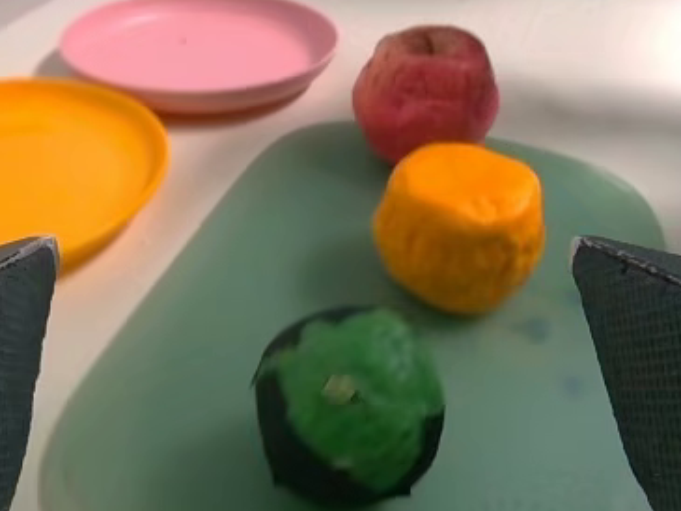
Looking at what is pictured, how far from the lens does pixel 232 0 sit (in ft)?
1.85

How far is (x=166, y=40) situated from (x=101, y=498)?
0.38 meters

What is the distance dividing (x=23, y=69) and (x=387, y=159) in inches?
10.66

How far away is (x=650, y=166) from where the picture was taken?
1.386 ft

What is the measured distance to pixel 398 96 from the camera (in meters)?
0.36

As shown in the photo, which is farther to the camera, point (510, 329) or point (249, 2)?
point (249, 2)

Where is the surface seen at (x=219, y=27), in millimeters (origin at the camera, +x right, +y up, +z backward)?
(-92, 174, -543)

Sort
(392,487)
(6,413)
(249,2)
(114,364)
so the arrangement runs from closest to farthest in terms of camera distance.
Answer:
1. (6,413)
2. (392,487)
3. (114,364)
4. (249,2)

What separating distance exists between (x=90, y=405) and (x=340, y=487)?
100 millimetres

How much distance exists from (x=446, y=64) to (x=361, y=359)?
19.8 centimetres

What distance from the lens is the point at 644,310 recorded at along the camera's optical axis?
0.09 meters

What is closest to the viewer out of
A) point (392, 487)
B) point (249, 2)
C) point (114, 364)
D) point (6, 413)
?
point (6, 413)

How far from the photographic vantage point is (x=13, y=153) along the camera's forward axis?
1.256 feet

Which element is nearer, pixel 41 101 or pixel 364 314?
pixel 364 314

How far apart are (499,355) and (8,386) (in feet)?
0.78

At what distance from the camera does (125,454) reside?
0.24 metres

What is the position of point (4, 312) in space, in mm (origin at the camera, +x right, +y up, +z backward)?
(-38, -7, -79)

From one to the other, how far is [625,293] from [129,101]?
0.36 metres

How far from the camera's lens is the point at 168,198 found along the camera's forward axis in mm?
365

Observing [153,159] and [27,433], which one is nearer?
[27,433]

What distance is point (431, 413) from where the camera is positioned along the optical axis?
0.704ft

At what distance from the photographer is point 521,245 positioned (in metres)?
0.28

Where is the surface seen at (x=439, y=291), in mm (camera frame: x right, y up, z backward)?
(37, -14, -293)
